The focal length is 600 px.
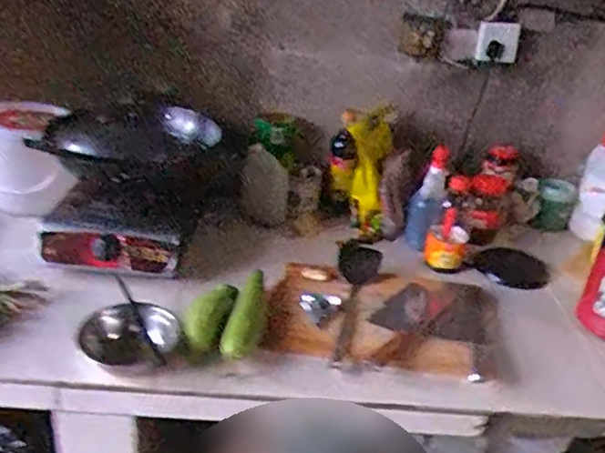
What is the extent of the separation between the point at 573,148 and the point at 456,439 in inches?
35.60

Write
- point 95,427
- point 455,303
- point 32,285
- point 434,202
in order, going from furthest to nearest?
point 434,202, point 455,303, point 32,285, point 95,427

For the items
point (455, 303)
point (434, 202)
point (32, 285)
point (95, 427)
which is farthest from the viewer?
point (434, 202)

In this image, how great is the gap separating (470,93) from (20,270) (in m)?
1.094

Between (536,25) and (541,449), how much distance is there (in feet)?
3.067

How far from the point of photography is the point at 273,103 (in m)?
1.538

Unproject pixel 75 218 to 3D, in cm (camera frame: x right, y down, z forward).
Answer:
(-46.9, -1.6, 124.5)

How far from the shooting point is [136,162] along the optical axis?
1345 mm

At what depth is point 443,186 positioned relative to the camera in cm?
139.0

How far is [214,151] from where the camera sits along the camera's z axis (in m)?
1.472

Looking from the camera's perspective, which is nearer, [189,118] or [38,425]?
[38,425]

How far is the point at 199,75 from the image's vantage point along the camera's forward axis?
4.439ft

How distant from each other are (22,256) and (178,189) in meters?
0.369

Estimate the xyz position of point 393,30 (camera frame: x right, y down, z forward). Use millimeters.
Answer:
(220, -477, 1466)

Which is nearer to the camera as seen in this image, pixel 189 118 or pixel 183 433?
pixel 183 433

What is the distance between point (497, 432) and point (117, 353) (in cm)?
66.0

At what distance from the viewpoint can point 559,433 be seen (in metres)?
1.064

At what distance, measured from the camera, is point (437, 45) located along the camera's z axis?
1.410 m

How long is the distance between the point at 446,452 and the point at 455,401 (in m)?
0.121

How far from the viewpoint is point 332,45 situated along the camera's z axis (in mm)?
1481

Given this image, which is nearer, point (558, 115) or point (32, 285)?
point (32, 285)

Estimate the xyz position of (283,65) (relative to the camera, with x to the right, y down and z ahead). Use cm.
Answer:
(-4.5, -38.8, 144.9)

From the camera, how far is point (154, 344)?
1.026m
